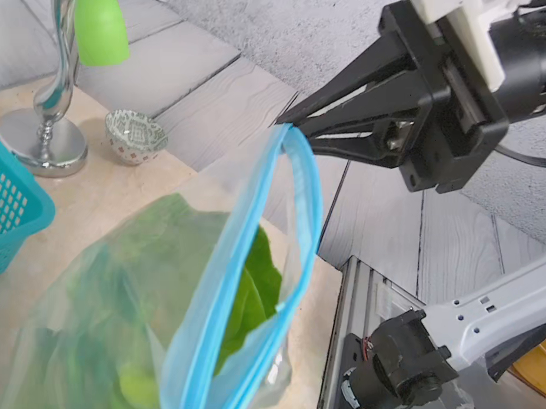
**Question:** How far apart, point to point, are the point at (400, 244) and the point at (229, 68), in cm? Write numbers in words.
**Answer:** Forty-four centimetres.

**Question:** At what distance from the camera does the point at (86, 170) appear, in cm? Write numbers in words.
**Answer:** Fifty-eight centimetres.

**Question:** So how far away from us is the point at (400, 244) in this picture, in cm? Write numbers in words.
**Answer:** Eighty-one centimetres.

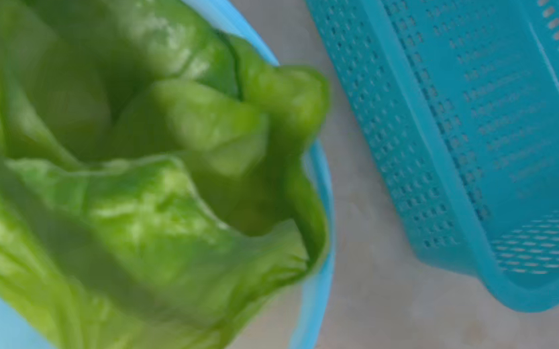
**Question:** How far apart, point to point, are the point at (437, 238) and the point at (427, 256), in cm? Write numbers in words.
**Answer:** Three centimetres.

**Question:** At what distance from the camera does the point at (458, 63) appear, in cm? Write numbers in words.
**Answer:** Forty-four centimetres.

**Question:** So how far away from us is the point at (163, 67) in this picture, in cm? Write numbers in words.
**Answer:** Eleven centimetres.

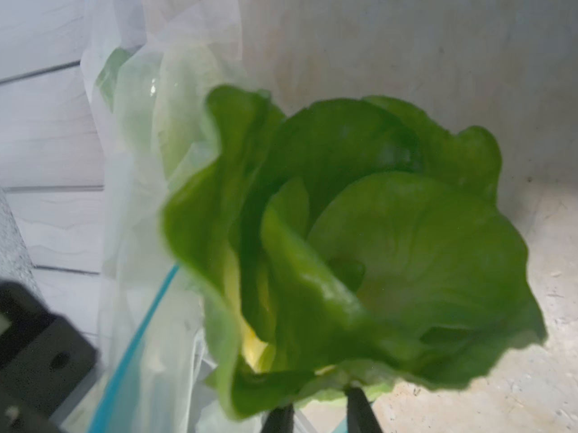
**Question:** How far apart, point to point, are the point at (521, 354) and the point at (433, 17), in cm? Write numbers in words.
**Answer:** Fifteen centimetres.

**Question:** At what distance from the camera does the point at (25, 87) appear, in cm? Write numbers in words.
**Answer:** Forty-six centimetres.

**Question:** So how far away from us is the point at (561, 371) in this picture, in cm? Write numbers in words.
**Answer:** Twelve centimetres.

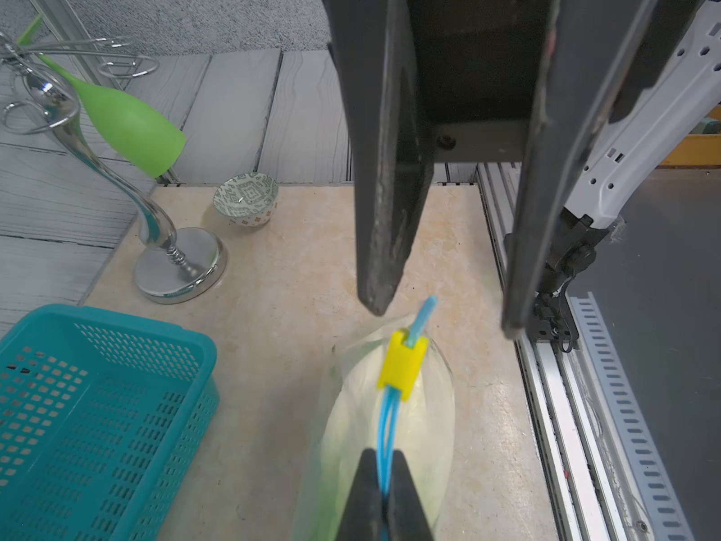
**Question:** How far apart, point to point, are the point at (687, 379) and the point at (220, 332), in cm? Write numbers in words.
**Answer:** Sixty-four centimetres.

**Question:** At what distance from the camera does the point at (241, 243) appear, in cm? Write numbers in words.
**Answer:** Fifty-five centimetres.

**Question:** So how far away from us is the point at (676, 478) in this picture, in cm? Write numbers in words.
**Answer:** Thirty-one centimetres.

